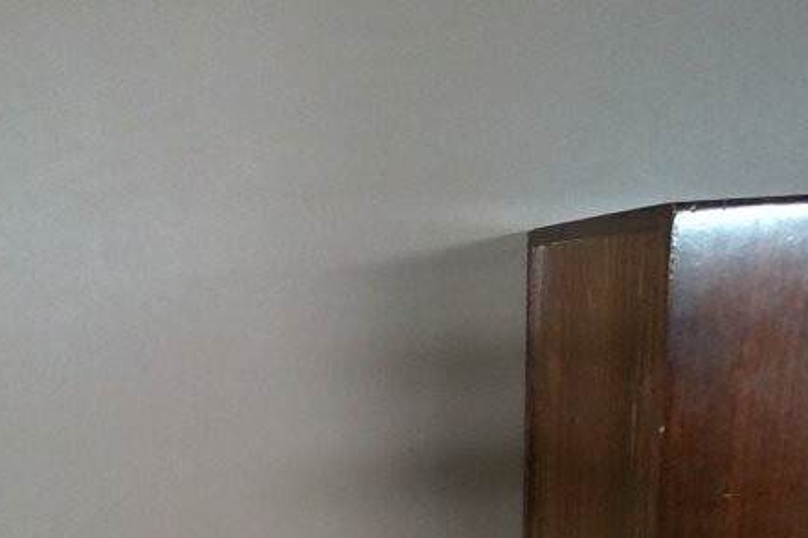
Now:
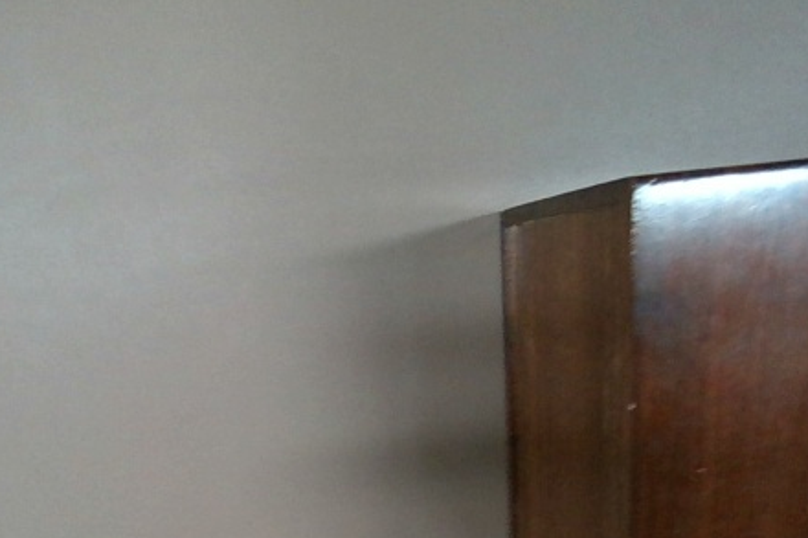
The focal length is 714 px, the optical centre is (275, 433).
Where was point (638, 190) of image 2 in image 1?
[678, 215]
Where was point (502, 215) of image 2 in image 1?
[530, 235]
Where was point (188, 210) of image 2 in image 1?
[218, 215]
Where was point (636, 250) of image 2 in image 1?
[673, 275]
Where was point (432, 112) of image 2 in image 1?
[464, 130]
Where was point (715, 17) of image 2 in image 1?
[747, 49]
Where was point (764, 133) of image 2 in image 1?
[791, 165]
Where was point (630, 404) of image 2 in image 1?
[660, 427]
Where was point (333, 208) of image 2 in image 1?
[362, 220]
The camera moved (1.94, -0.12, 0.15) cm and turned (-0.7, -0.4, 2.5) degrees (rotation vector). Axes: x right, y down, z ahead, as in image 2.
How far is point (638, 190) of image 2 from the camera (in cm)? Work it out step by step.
Match in image 1: (678, 215)
Lens distortion: small
Corrected for the turn = (678, 215) rotated by (0.7, 0.4, -2.5) degrees = (676, 187)
Disparity in x = 676 - 638 = 38 px
Pixels from centre = 676 - 275 = 401 px
Depth = (focal length × move right - pixels from centre × move ahead) / disparity = (714 × 1.94 - 401 × 0.15) / 38 = (1385.16 - 60.15) / 38 = 1325.01 / 38 = 34.9 cm
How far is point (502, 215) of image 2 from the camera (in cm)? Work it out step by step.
Match in image 1: (530, 235)
Lens distortion: small
Corrected for the turn = (530, 235) rotated by (0.7, 0.4, -2.5) degrees = (527, 214)
Disparity in x = 527 - 502 = 25 px
Pixels from centre = 527 - 275 = 252 px
Depth = (focal length × move right - pixels from centre × move ahead) / disparity = (714 × 1.94 - 252 × 0.15) / 25 = (1385.16 - 37.8) / 25 = 1347.36 / 25 = 53.9 cm
